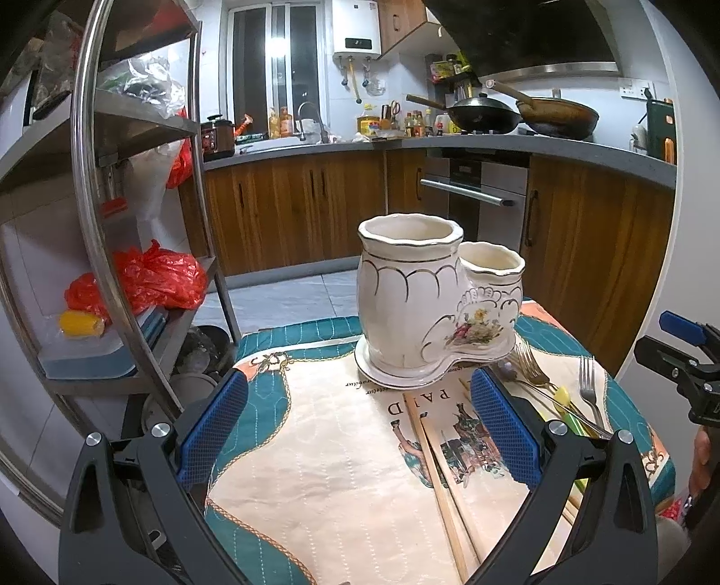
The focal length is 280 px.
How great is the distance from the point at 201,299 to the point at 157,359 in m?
0.213

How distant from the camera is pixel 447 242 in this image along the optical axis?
0.187 metres

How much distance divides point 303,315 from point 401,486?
1.215m

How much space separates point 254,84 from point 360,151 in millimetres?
1146

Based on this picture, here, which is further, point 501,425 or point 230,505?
point 230,505

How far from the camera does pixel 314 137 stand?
170.6 centimetres

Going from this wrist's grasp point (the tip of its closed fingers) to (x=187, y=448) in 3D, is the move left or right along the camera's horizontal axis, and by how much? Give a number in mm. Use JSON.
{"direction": "left", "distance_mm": 48}

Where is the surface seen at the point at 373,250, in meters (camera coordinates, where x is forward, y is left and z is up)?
(0.203, -0.013, 0.033)

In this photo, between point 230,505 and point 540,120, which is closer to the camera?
point 230,505

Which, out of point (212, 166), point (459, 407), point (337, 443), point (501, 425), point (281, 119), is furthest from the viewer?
point (281, 119)

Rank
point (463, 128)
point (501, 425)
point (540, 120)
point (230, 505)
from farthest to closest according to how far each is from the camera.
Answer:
point (463, 128) > point (540, 120) > point (230, 505) > point (501, 425)

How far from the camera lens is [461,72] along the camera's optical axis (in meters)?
1.136

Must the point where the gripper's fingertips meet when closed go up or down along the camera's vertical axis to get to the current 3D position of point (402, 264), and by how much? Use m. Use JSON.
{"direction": "up", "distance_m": 0.057}

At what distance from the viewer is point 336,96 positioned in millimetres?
1681

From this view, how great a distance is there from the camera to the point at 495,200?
66.7cm

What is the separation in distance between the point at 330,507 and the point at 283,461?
57 millimetres

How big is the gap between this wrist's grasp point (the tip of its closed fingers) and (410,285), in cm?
8.8

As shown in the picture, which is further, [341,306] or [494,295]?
[341,306]

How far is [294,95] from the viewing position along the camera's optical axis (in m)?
1.697

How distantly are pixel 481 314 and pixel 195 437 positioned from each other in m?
0.235

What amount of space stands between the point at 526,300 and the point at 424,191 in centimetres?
88.5

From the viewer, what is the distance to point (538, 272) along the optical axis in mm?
614

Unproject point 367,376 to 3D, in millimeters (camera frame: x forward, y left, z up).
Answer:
(255, -11, -78)

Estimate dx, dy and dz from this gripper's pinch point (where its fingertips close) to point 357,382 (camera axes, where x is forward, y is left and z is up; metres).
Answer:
(0.143, -0.001, -0.054)

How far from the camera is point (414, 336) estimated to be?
213 mm

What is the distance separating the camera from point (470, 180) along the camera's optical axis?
820 mm

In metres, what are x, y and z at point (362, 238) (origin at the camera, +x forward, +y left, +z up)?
(0.207, -0.005, 0.042)
